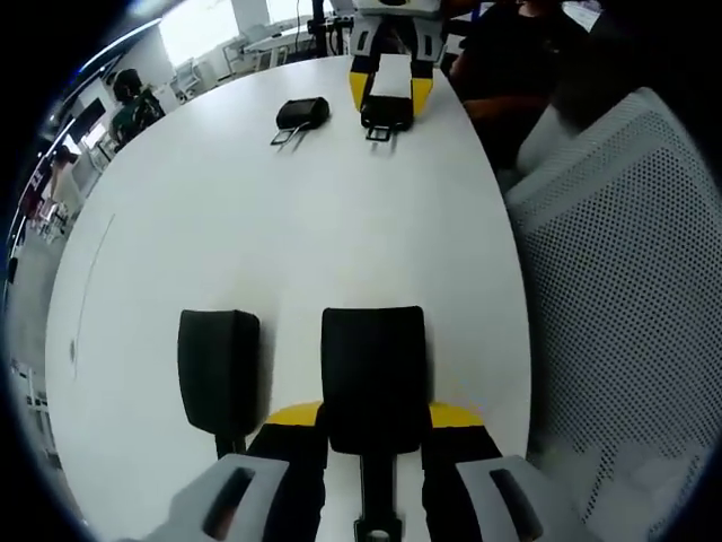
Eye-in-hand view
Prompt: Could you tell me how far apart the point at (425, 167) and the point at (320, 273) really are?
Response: 12.8cm

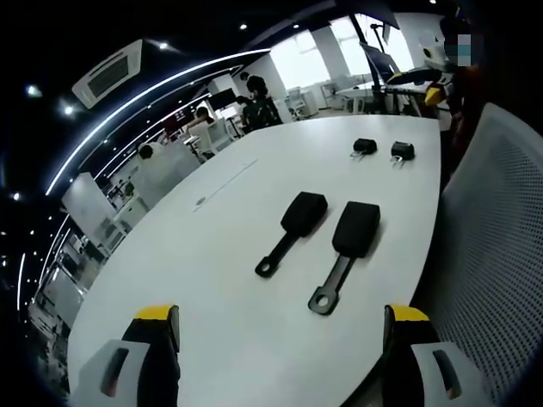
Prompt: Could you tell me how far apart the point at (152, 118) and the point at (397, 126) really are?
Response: 664.1cm

